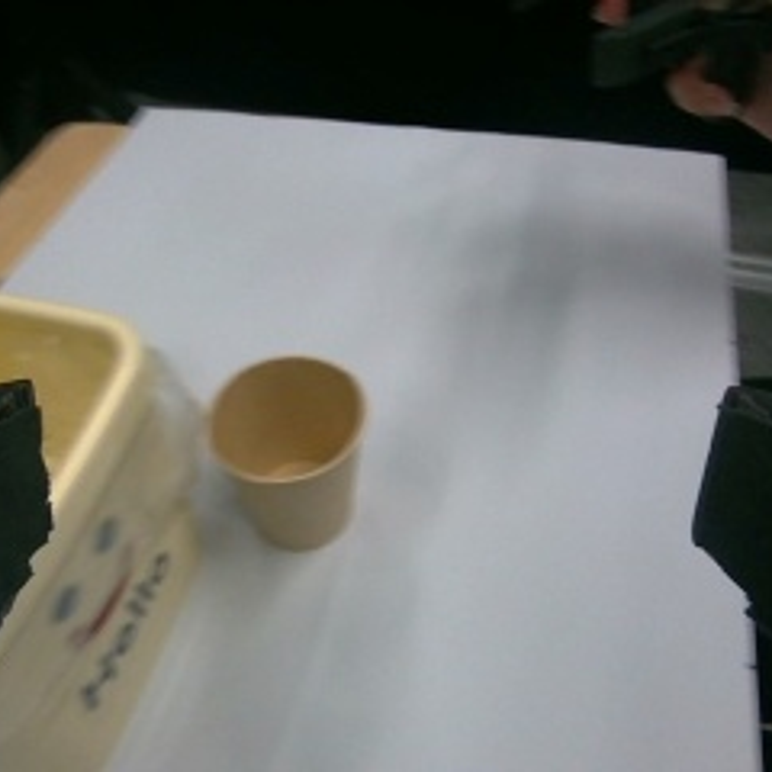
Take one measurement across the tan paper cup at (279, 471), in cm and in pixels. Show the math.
Actual size: about 9.4 cm
Endpoints: (271, 543), (294, 358)
Size in pixels = sqrt((294 - 271)^2 + (543 - 358)^2) = 186 px
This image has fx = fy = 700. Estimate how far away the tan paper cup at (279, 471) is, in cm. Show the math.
Depth = focal length * actual size / size in pixels = 700 * 9.4 / 186 = 35.4 cm
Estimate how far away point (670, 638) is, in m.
0.32
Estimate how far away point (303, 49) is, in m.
1.05
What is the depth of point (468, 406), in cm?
41.2
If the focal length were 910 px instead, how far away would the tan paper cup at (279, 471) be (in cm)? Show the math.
Depth = focal length * actual size / size in pixels = 910 * 9.4 / 186 = 46.0 cm
